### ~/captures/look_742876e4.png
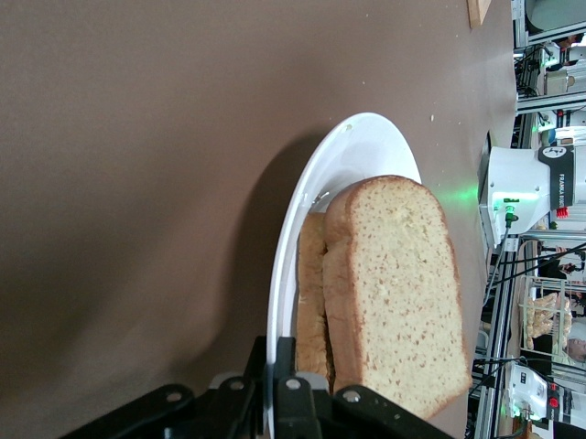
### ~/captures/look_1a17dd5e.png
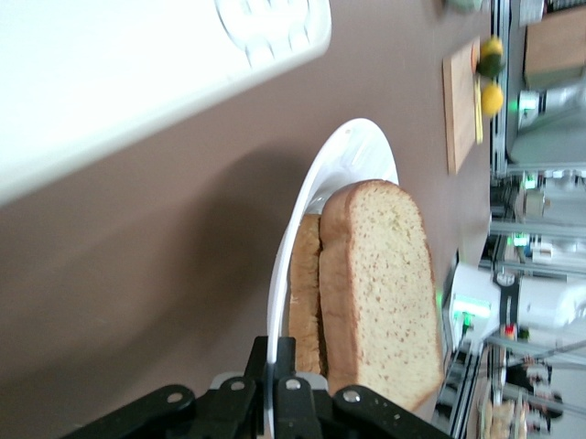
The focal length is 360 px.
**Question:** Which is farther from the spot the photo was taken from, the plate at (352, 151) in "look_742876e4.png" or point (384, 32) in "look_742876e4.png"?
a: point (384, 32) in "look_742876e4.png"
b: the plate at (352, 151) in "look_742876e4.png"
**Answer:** a: point (384, 32) in "look_742876e4.png"

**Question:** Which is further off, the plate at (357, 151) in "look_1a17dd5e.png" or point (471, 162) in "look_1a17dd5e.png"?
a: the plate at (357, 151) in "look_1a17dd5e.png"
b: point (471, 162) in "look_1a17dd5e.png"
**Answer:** b: point (471, 162) in "look_1a17dd5e.png"

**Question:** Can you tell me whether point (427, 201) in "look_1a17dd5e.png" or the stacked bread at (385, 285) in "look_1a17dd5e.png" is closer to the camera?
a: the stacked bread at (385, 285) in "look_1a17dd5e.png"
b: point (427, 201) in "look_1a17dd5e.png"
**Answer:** a: the stacked bread at (385, 285) in "look_1a17dd5e.png"

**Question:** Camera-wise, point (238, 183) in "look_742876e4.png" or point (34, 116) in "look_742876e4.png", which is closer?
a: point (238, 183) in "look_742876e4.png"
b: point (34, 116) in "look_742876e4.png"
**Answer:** b: point (34, 116) in "look_742876e4.png"

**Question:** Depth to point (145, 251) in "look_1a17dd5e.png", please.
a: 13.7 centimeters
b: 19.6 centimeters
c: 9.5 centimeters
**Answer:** b: 19.6 centimeters

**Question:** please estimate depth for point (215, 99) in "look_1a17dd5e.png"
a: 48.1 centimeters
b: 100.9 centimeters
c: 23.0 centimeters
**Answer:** c: 23.0 centimeters

